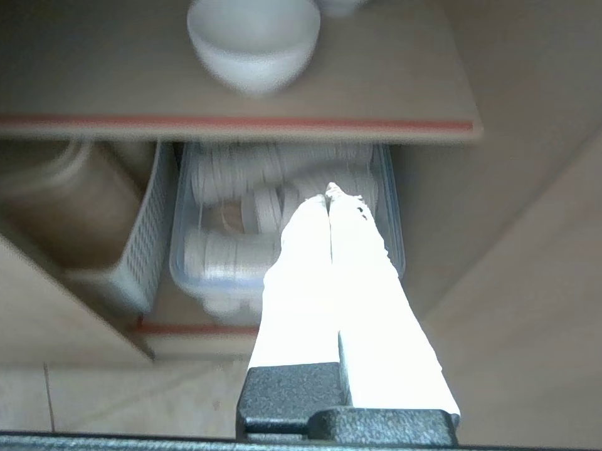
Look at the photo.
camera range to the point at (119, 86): 387 mm
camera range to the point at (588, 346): 237 mm
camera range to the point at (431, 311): 482 mm
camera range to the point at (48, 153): 445 mm
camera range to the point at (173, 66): 401 mm
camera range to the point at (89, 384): 696 mm
